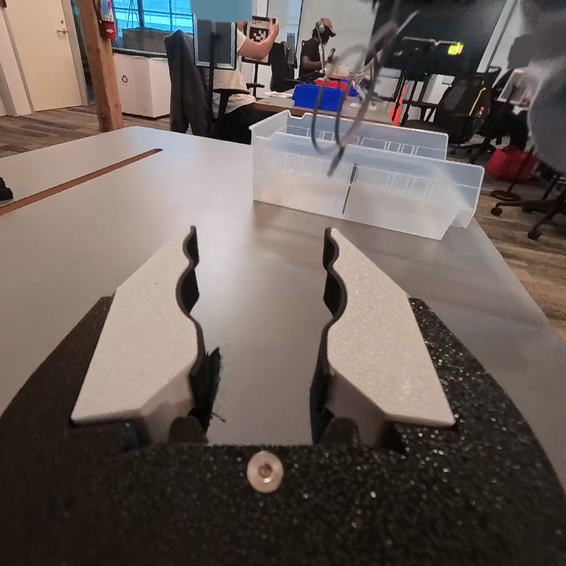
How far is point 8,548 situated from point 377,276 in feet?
0.330

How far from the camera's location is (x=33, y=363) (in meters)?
0.193

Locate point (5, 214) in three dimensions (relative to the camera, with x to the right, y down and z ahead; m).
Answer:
(-0.322, -0.081, 0.324)

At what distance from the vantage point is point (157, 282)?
0.309ft

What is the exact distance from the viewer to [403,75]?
3.977m

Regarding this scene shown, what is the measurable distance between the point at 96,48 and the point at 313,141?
141.65 inches

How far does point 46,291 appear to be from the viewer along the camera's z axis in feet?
0.797

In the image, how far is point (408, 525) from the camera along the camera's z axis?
0.049 metres

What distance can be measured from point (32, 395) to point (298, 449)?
0.056 metres

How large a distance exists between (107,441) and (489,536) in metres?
0.063

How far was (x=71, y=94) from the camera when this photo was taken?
3.863 meters

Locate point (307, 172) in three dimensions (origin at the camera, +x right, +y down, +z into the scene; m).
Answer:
(0.030, -0.151, 0.402)

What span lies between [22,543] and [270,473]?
36 millimetres

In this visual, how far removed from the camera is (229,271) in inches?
11.92

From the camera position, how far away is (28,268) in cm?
26.2

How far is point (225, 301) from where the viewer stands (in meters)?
0.266

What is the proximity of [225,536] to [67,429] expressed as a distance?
3.7 cm

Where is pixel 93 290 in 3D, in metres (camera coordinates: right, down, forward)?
(-0.165, 0.005, 0.253)
